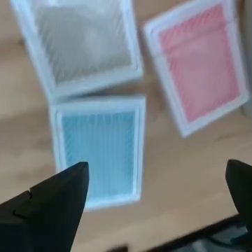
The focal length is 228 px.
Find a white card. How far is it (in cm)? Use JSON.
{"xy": [81, 42], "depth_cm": 13.4}
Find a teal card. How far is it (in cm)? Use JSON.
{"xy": [100, 151], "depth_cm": 16.4}
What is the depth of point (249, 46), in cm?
18.3
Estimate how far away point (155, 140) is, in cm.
19.4
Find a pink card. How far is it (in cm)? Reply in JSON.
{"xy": [200, 63], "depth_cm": 16.0}
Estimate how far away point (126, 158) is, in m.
0.17
